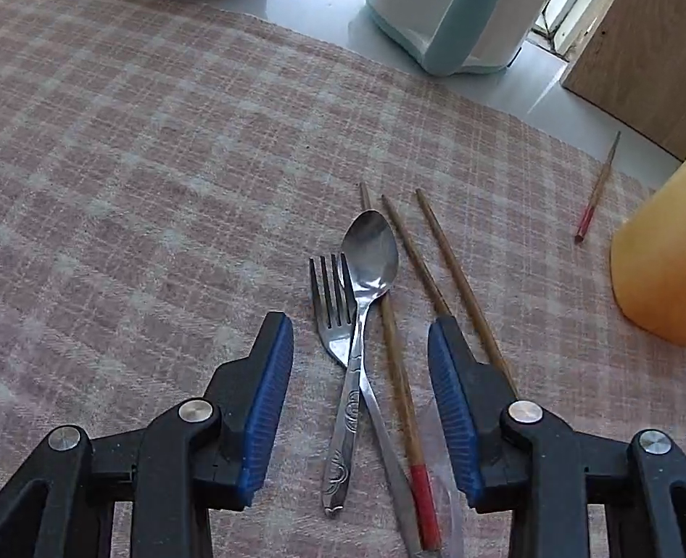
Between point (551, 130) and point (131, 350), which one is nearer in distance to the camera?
point (131, 350)

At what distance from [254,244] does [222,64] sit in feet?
0.512

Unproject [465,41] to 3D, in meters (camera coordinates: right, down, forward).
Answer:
(0.093, -0.178, 0.296)

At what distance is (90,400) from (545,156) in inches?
15.13

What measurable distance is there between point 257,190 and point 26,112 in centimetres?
17.8

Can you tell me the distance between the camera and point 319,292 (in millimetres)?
240

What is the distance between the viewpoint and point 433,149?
1.046 ft

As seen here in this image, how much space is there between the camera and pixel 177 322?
0.214 metres

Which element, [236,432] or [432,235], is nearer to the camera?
[236,432]

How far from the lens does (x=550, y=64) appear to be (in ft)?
1.511

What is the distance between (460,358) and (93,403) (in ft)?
0.566

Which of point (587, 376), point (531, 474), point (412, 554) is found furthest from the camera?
point (587, 376)

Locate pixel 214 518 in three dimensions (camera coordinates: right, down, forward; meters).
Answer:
(-0.058, 0.111, 0.178)

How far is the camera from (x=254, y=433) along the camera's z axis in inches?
3.15

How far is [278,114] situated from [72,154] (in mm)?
143

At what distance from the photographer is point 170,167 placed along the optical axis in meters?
0.249

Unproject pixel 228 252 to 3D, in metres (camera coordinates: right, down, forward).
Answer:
(-0.062, -0.013, 0.238)

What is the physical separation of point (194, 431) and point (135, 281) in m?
0.163

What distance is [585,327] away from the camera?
284 millimetres

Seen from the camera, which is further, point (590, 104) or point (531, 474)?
point (590, 104)

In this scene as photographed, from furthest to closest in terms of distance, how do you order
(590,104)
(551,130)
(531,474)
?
(590,104) > (551,130) > (531,474)

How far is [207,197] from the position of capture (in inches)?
9.78

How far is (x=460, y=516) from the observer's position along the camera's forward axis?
0.206 metres
